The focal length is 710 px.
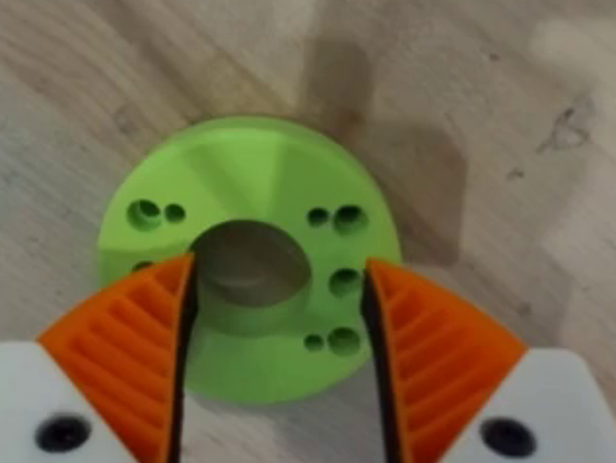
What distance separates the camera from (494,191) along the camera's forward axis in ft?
0.695

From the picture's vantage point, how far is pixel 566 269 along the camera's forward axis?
22.1 centimetres

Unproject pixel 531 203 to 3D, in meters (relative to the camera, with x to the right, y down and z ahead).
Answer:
(0.065, -0.008, 0.213)

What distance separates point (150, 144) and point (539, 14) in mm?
114

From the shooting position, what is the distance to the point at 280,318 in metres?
0.220

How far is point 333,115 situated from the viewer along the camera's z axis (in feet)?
0.671

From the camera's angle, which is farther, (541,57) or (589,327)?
(589,327)

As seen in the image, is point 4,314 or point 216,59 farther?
point 4,314

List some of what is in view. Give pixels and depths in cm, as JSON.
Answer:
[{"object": "green disc", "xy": [247, 286], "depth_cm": 22.4}]

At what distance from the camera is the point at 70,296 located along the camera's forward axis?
0.755 feet

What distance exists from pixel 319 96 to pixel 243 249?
0.053m

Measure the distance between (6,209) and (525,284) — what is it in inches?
6.43

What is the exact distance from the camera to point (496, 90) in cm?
20.1

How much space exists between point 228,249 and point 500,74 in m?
0.094

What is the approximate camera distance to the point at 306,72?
0.200 metres

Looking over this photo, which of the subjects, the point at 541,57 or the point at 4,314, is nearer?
the point at 541,57

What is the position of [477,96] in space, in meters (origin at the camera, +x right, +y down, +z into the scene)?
(0.047, -0.038, 0.201)

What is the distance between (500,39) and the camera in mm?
196
